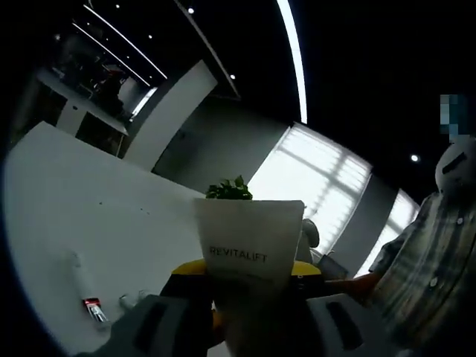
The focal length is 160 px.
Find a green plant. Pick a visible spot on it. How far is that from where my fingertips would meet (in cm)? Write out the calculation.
Where the fingertips would meet: pixel (242, 248), depth: about 12.4 cm
Green plant: pixel (228, 190), depth: about 114.3 cm
Forward = object depth - fingertip depth = 114.3 - 12.4 = 101.9 cm
Right of the fingertips: about -11.9 cm
Down from the fingertips: about -3.2 cm
Straight-line distance = sqrt(forward^2 + right^2 + down^2) = sqrt(101.9^2 + (-11.9)^2 + (-3.2)^2) = 102.6 cm
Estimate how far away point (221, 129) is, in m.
3.123
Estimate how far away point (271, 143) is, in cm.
277.5
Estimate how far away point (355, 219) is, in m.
2.086
